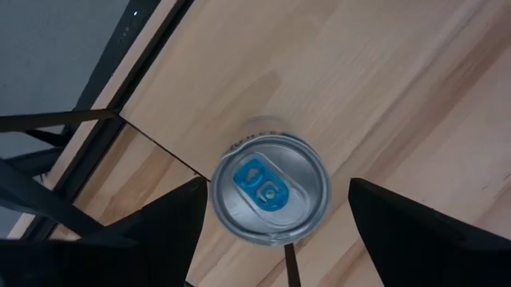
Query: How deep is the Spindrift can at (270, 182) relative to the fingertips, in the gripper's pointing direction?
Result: 7 millimeters
